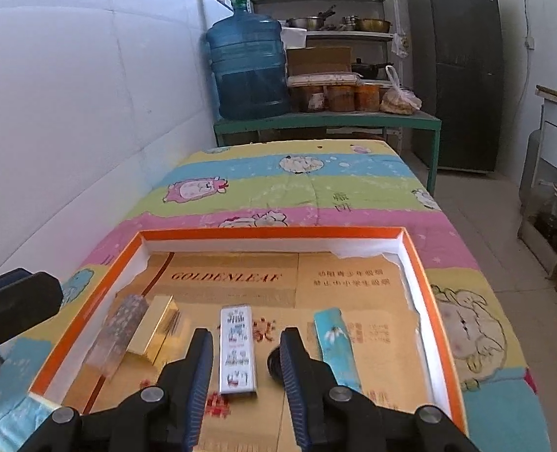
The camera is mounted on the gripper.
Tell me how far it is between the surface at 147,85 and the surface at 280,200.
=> Roughly 39.8cm.
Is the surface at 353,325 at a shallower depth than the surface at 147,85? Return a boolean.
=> True
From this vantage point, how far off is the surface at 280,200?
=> Roughly 43.9cm.
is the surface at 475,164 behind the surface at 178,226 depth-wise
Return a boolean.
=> True
